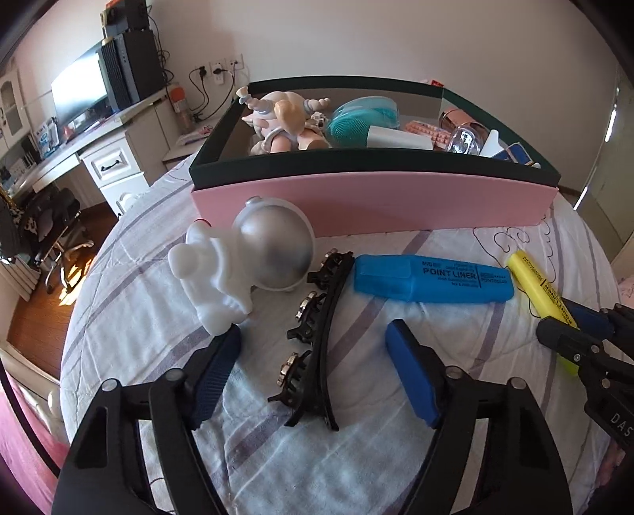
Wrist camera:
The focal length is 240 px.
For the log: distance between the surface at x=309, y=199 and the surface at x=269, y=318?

~7 centimeters

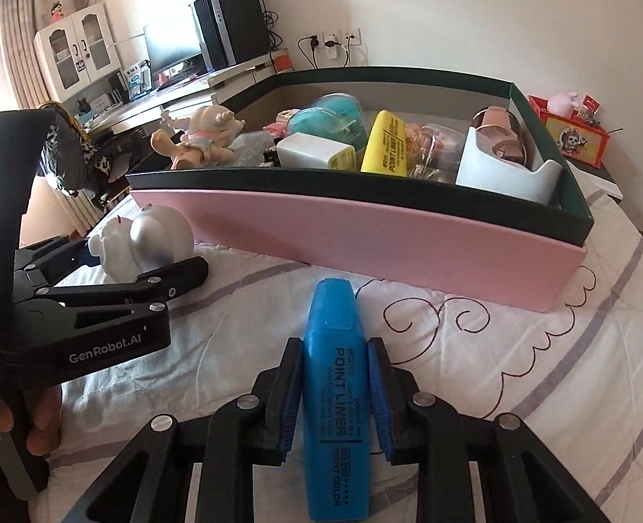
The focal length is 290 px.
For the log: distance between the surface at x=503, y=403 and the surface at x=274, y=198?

~13 centimeters

